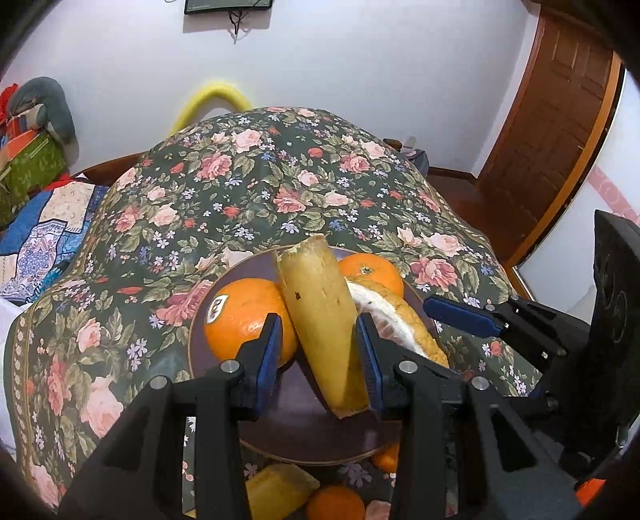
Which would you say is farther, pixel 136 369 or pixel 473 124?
pixel 473 124

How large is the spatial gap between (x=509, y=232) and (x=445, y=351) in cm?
196.8

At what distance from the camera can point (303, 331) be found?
132 millimetres

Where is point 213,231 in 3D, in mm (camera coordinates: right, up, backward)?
(-136, 34, -292)

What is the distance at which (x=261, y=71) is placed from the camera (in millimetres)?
936

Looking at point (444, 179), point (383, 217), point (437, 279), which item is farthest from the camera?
point (444, 179)

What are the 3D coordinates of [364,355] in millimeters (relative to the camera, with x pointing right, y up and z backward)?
(17, -39, -92)

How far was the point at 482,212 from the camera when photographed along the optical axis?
5.366ft

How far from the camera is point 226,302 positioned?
0.14m

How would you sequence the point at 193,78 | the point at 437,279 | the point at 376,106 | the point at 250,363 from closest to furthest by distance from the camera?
1. the point at 250,363
2. the point at 437,279
3. the point at 193,78
4. the point at 376,106

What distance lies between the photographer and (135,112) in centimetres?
82.4

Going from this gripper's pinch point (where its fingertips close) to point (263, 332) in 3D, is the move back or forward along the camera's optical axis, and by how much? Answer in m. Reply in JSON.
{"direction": "back", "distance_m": 0.030}

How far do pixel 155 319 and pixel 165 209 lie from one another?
0.656 feet

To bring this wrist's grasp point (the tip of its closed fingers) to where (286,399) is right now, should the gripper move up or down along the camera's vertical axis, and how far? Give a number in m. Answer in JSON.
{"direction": "down", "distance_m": 0.064}

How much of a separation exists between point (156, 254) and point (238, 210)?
128 millimetres

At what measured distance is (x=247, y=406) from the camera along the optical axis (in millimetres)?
64

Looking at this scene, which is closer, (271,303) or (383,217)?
(271,303)

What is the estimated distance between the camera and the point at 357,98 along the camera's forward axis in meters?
1.19

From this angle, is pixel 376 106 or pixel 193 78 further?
pixel 376 106

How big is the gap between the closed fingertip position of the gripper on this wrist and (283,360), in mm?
40

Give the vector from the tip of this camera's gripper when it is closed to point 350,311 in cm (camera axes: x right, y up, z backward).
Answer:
(1.6, 0.5, -0.2)

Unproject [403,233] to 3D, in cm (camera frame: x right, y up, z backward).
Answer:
(11.0, 3.3, -31.3)

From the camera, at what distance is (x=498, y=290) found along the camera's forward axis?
259 millimetres

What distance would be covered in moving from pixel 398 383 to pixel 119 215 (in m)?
0.42

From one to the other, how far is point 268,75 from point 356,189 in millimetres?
1040

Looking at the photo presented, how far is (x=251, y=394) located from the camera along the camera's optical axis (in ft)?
0.22

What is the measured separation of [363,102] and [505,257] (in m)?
1.35
